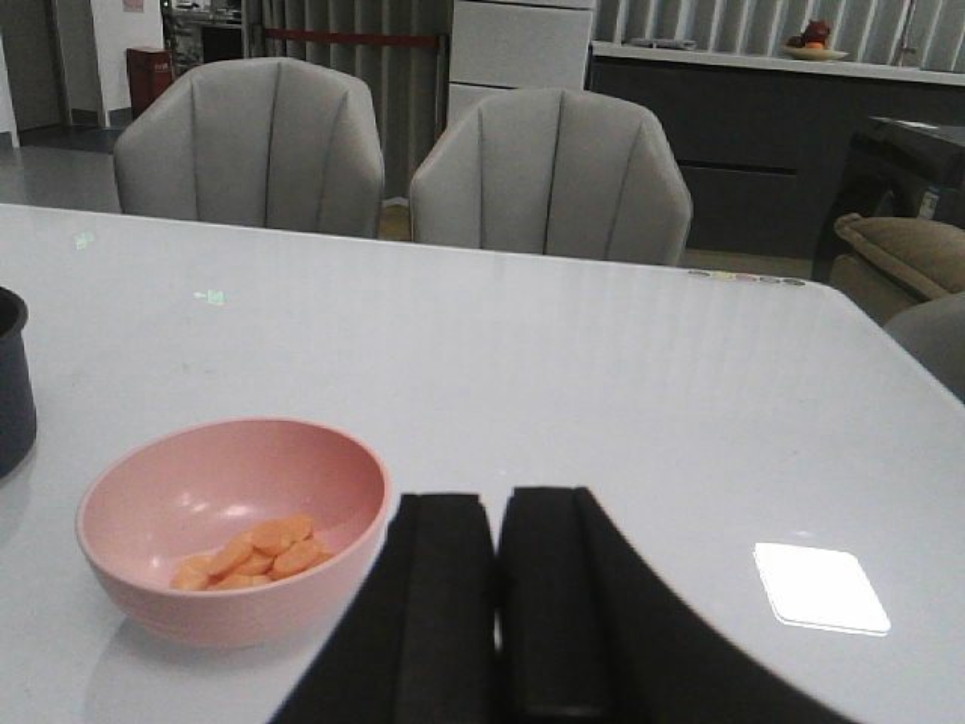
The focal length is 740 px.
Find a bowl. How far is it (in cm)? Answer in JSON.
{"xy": [192, 489], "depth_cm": 37.6}
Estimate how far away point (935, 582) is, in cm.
40.9
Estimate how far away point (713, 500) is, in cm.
46.6
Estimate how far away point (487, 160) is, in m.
1.305
